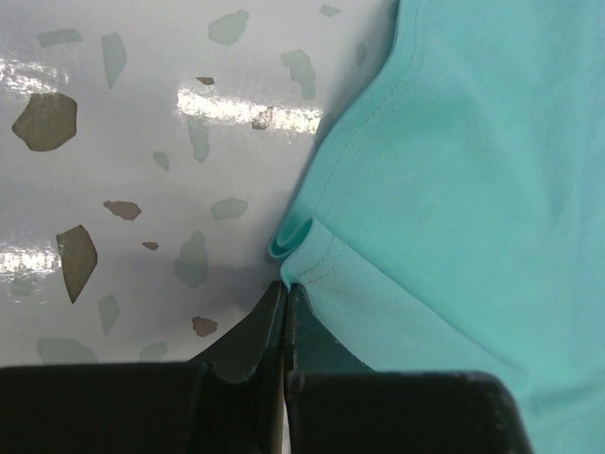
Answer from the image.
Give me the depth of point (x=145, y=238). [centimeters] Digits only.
13.0

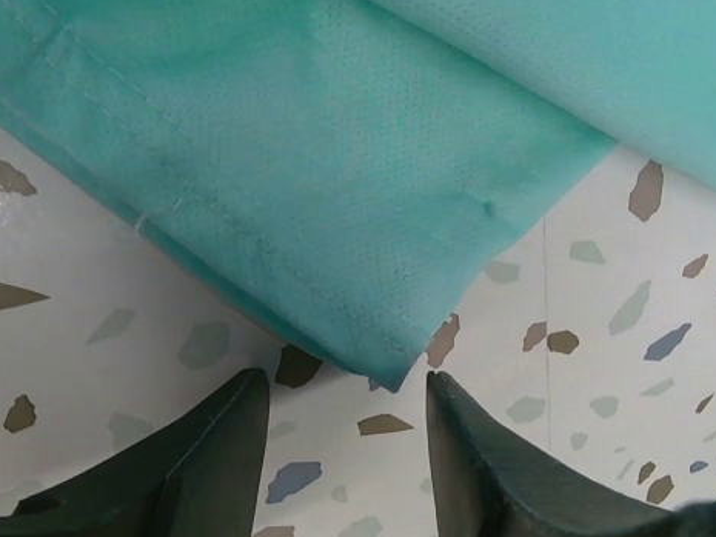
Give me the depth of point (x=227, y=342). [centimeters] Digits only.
14.3

